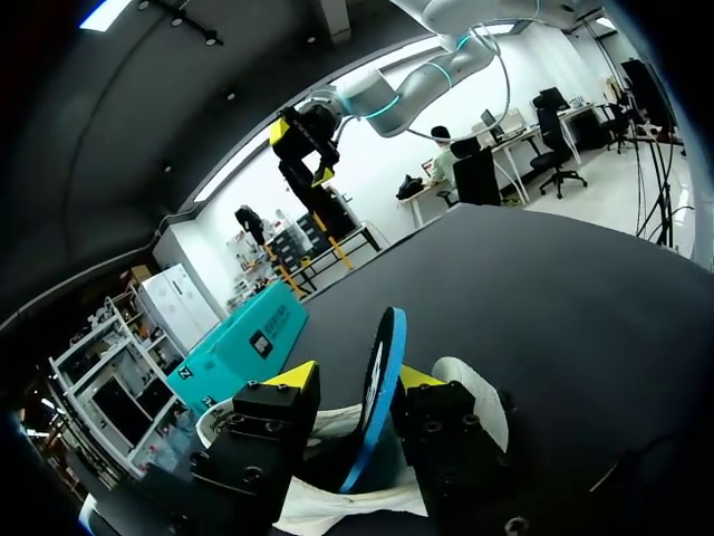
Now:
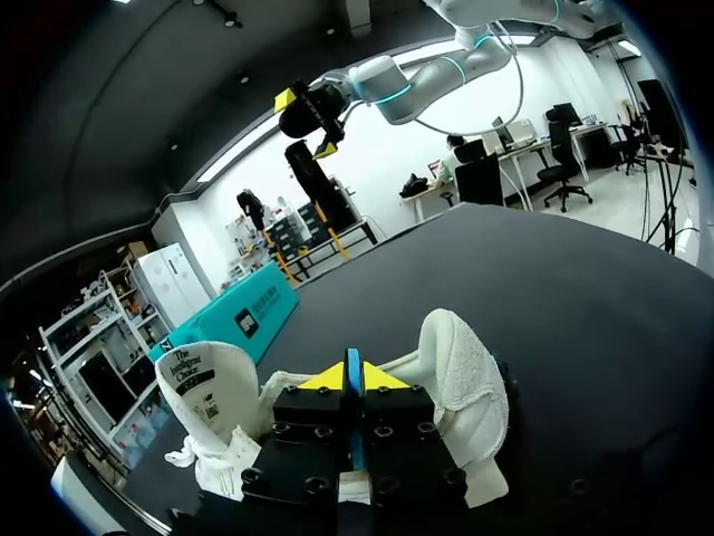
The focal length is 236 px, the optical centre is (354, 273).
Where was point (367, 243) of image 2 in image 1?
[369, 249]
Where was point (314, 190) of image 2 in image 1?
[311, 201]
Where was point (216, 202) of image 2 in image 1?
[215, 220]
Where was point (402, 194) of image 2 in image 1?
[398, 196]
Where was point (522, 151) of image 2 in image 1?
[513, 141]
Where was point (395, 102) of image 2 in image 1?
[385, 115]
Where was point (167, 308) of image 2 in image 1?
[176, 329]
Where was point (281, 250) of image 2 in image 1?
[284, 263]
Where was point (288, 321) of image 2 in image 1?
[300, 336]
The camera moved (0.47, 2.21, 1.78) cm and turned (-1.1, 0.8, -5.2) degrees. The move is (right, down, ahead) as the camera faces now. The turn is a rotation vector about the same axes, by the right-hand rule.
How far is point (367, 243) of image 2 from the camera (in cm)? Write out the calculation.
In image 1: (369, 249)
Lens distortion: small
Corrected for the turn = (369, 249) rotated by (1.1, -0.8, 5.2) degrees = (368, 246)
Parallax in y = 246 - 243 = 3 px, too small to triangulate
Depth ≈ 320.7 cm
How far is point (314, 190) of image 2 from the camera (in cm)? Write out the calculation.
In image 1: (311, 201)
Lens distortion: small
Corrected for the turn = (311, 201) rotated by (1.1, -0.8, 5.2) degrees = (314, 192)
Parallax in y = 192 - 190 = 2 px, too small to triangulate
Depth ≈ 221.5 cm
